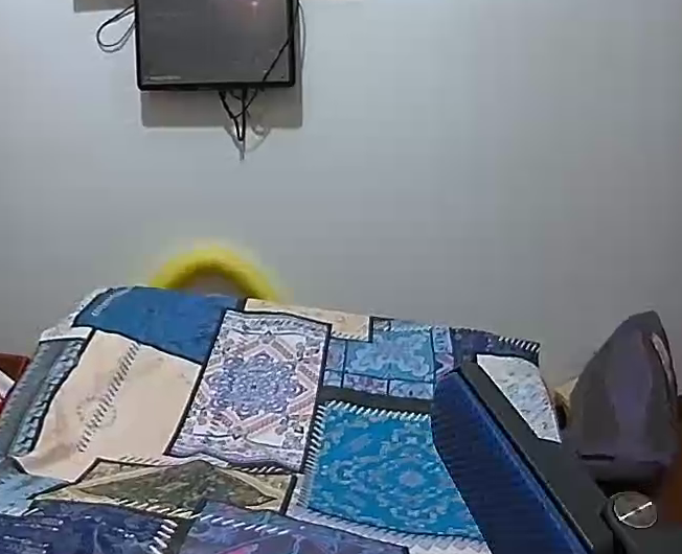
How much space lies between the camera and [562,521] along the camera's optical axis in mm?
93

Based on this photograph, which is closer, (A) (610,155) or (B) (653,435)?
(B) (653,435)

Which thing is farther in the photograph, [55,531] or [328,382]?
[328,382]

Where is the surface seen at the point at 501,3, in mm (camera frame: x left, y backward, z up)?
(-441, -1510, 661)

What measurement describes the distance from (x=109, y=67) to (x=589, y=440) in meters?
1.574

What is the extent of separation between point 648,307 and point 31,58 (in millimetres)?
1880

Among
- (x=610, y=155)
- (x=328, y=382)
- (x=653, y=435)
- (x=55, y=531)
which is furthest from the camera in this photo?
(x=610, y=155)

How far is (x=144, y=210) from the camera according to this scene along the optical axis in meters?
1.648

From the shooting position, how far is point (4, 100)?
1.552 m

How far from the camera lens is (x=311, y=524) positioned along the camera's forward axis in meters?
0.595

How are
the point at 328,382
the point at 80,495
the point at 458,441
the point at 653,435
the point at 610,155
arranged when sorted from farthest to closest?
the point at 610,155, the point at 653,435, the point at 328,382, the point at 80,495, the point at 458,441

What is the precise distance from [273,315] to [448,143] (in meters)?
0.795

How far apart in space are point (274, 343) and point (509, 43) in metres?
1.034

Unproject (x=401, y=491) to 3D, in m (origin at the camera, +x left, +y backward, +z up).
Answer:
(-0.082, -0.740, -0.253)

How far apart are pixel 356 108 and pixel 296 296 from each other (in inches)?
20.20

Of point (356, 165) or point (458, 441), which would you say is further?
point (356, 165)

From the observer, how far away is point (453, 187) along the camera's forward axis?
164.0 cm

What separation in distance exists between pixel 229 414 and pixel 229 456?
0.086 meters

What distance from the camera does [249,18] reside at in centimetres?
144.1

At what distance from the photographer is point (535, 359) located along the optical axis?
997 millimetres

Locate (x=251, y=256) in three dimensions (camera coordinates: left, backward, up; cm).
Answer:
(23.5, -168.8, 5.4)

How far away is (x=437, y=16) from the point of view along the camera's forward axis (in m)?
1.519

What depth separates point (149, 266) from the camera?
1693 millimetres
